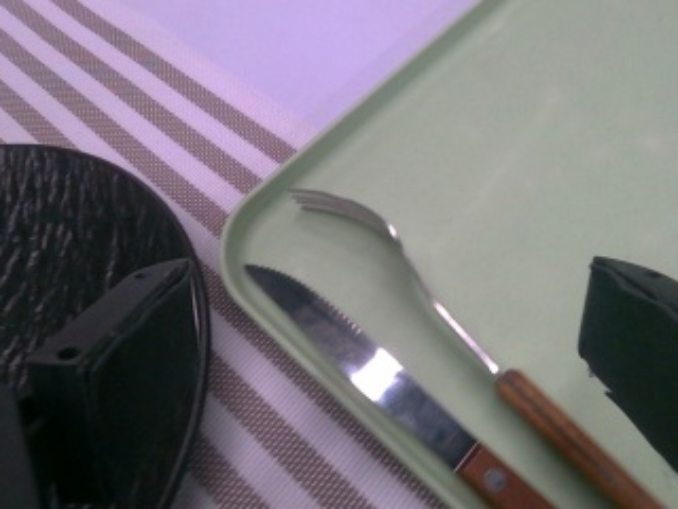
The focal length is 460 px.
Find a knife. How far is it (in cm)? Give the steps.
Position in the image: (365, 361)
Edges: (380, 406), (407, 377)
Apparent size = √((407 - 380)² + (406 - 377)²) = 40 px
Physical size ≈ 1.4 cm
Distance from the camera = focal length · physical size / apparent size = 460 · 1.4 / 40 = 16.1 cm
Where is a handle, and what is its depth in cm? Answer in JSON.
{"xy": [518, 389], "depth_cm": 14.5}
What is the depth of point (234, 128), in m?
0.228
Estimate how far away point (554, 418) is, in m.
0.140
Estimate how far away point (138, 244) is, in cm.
17.9
